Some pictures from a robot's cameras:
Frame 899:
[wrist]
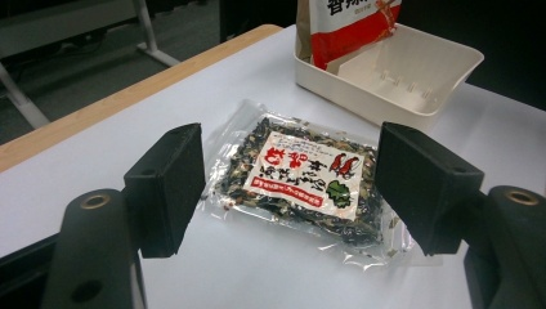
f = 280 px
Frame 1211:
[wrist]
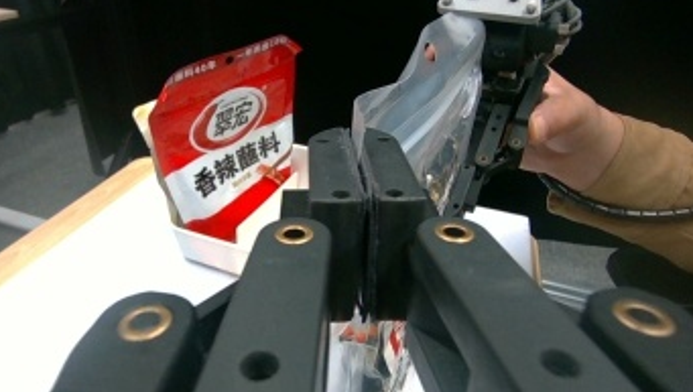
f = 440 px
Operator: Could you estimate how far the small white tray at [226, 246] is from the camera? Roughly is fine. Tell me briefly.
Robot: About 42 cm from the camera.
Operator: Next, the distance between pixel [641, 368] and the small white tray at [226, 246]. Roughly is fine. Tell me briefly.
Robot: It's about 39 cm.
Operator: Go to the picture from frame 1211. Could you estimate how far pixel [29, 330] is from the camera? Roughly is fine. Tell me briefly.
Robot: That's 38 cm.
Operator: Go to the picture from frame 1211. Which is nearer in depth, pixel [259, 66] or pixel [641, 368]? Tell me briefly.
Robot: It's pixel [641, 368].
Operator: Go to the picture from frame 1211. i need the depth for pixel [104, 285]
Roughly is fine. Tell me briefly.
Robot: Roughly 43 cm from the viewpoint.
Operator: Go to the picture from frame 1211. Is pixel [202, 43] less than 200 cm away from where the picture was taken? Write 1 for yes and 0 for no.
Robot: 1
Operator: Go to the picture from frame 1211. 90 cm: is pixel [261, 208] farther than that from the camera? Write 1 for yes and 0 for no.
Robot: 0
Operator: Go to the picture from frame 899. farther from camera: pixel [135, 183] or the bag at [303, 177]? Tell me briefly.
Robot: The bag at [303, 177] is more distant.
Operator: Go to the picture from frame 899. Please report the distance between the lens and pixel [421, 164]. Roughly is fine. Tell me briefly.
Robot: Around 8 cm.
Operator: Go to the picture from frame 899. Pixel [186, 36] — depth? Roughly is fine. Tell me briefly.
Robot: Maybe 204 cm.
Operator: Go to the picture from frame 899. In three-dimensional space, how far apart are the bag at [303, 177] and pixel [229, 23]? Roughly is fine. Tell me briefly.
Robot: About 138 cm.
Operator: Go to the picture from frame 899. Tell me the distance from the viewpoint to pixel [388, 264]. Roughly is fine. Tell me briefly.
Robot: About 26 cm from the camera.
